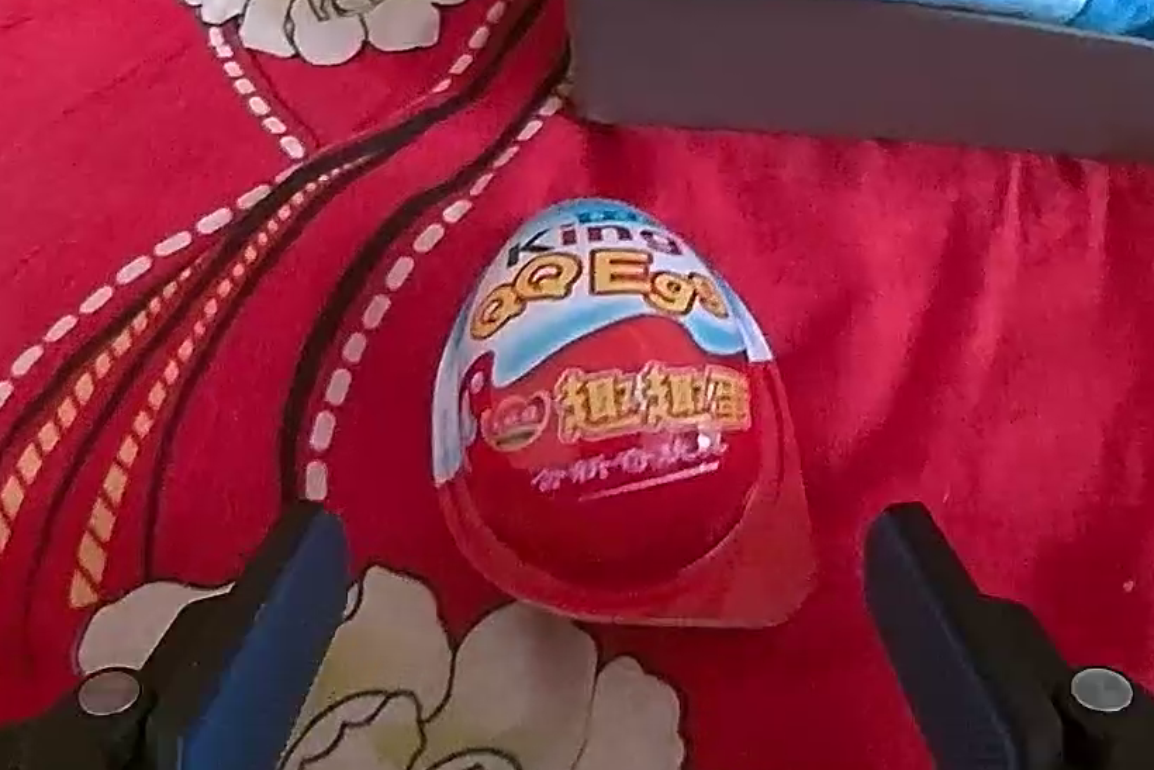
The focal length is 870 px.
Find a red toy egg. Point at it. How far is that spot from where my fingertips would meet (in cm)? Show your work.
Where the fingertips would meet: pixel (615, 510), depth ≈ 13.1 cm
Red toy egg: pixel (615, 466), depth ≈ 10.8 cm
Forward = object depth - fingertip depth = 10.8 - 13.1 = -2.3 cm
Right of the fingertips ≈ 0.0 cm
Down from the fingertips ≈ -1.2 cm
Straight-line distance = √(forward² + right² + down²) = √((-2.3)² + 0.0² + (-1.2)²) = 2.6 cm
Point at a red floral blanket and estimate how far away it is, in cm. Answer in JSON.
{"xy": [100, 251], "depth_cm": 14.3}
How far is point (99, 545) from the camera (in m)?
0.116
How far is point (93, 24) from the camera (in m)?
0.175
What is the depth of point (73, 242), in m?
0.143
